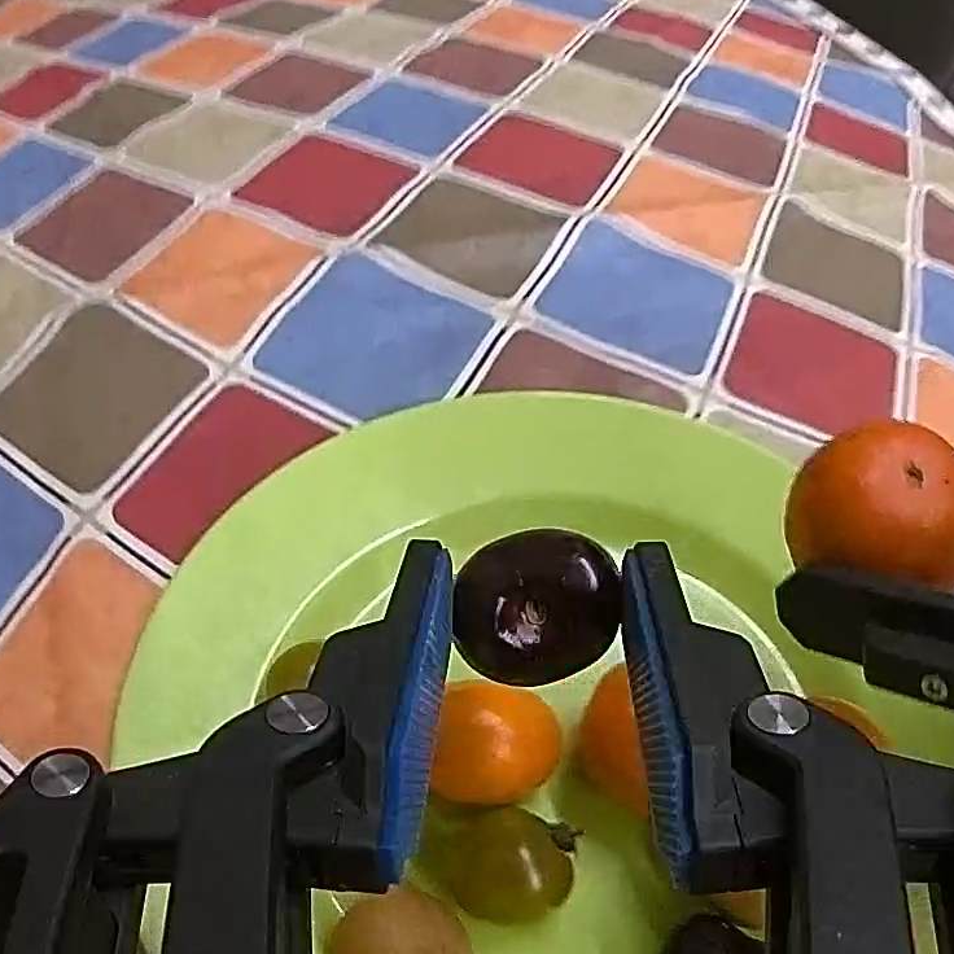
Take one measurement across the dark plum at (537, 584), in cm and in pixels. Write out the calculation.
Real span ≈ 2.5 cm
Edge pixels: (537, 529), (537, 686)
Apparent span = 686 − 529 = 157 px
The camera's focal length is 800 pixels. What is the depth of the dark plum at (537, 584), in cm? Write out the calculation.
Distance = focal length × real span / apparent span = 800 × 2.5 / 157 = 12.7 cm
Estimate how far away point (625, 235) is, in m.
0.340
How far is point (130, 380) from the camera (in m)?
0.253
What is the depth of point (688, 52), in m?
0.499
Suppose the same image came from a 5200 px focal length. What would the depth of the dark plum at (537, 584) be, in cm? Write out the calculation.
Distance = focal length × real span / apparent span = 5200 × 2.5 / 157 = 82.8 cm
